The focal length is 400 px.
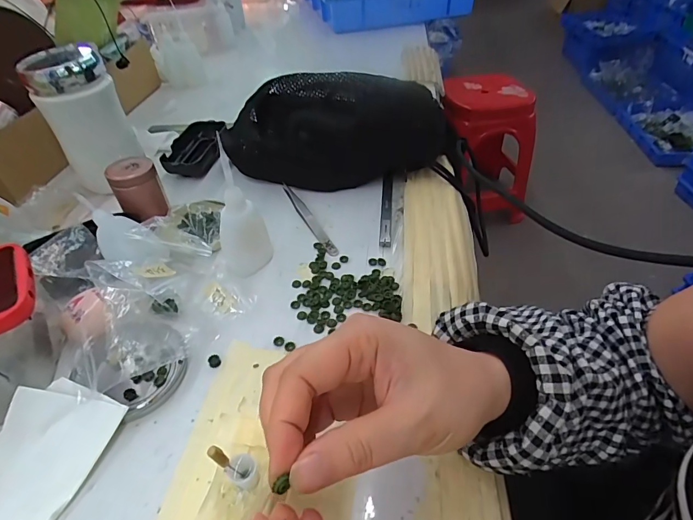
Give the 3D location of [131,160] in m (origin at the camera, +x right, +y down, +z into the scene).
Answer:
(-0.214, -0.099, 0.401)

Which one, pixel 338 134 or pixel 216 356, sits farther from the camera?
pixel 338 134

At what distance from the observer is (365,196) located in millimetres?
442

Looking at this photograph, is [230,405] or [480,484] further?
[230,405]

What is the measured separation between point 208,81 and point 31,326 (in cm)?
59.0

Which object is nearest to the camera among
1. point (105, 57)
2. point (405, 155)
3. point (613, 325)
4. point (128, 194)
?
point (613, 325)

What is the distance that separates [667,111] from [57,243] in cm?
280.4

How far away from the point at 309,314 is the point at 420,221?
15.7 cm

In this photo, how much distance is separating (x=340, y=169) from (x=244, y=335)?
8.27 inches

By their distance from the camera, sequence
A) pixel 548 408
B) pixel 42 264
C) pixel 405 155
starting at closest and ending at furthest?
pixel 548 408 < pixel 42 264 < pixel 405 155

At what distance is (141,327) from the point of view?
0.316 m

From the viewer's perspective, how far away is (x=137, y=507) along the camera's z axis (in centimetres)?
23.5

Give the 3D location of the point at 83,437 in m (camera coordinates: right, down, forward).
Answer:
(-0.167, 0.113, 0.257)

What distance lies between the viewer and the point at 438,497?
9.22 inches

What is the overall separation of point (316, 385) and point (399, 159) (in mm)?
331

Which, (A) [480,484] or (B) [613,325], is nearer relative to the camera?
(A) [480,484]

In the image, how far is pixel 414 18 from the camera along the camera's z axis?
941mm

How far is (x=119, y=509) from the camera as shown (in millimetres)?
235

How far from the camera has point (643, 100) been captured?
2.290 m

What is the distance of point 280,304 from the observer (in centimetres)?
34.2

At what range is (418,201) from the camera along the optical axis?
43.6 cm

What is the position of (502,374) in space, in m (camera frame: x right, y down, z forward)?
(0.083, 0.061, 0.215)

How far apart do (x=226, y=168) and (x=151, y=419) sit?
311 mm
